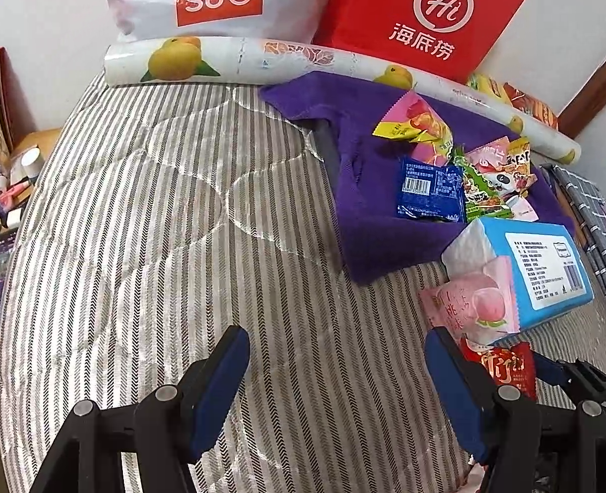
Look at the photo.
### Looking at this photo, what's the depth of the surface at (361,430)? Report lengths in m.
Roughly 0.159 m.

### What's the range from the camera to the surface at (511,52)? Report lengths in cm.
It's about 42.7 cm away.

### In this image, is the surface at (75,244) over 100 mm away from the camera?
Yes.

